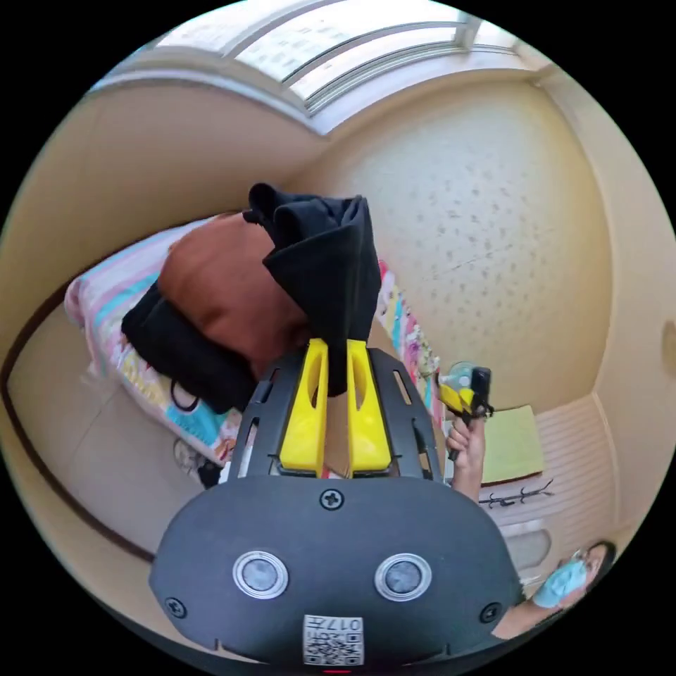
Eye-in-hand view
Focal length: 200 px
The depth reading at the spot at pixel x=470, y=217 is 1.05 meters.
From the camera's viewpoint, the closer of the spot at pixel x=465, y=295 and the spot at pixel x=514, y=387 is the spot at pixel x=465, y=295.
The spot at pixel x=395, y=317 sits 1.34 meters from the camera.
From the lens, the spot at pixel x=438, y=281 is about 1.44 meters away.
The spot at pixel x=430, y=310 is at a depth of 1.62 meters.
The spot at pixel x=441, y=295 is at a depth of 1.50 meters.
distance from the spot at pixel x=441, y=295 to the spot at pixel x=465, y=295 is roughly 0.21 meters
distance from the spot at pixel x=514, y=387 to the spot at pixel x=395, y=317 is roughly 1.80 meters
